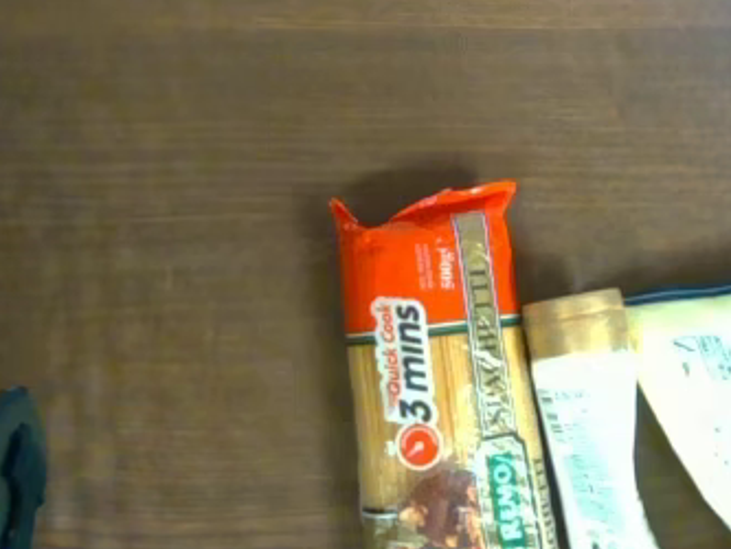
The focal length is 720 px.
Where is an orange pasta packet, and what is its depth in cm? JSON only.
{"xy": [453, 477], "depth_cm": 31.2}
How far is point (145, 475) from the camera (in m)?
0.34
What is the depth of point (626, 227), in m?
0.38
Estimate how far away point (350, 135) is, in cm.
38.5
